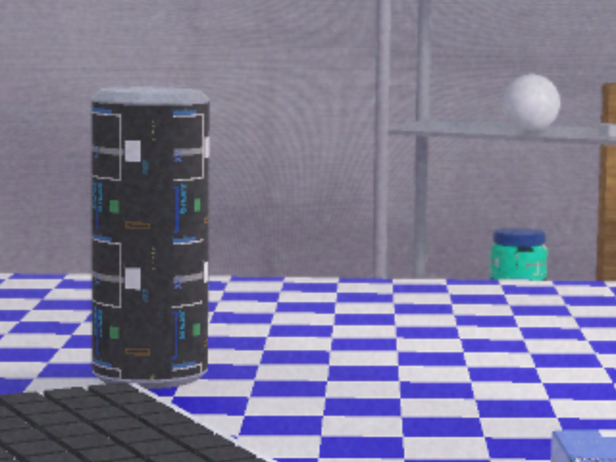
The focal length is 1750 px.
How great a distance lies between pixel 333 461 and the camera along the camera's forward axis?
27.04 inches

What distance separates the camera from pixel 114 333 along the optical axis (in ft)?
2.636

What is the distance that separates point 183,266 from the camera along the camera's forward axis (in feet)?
2.628

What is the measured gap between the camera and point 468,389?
31.75 inches
